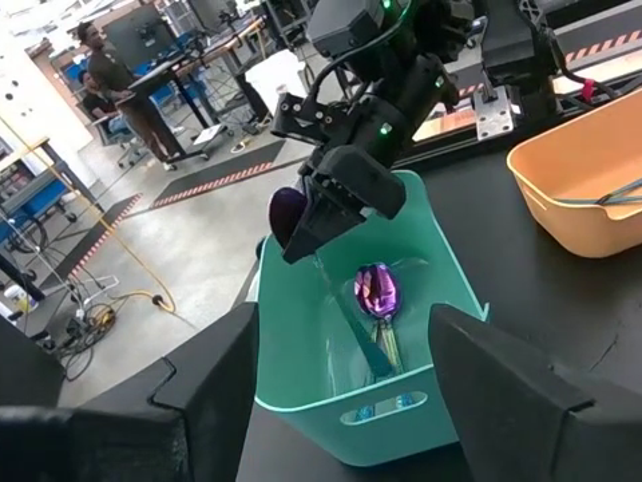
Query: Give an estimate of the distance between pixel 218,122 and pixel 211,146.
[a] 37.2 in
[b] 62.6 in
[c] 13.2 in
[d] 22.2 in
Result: c
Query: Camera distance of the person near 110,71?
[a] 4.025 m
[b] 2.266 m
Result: a
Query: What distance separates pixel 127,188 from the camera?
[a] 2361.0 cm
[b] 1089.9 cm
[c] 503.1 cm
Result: c
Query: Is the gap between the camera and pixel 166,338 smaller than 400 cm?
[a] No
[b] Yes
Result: b
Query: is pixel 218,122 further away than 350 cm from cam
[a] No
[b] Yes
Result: b
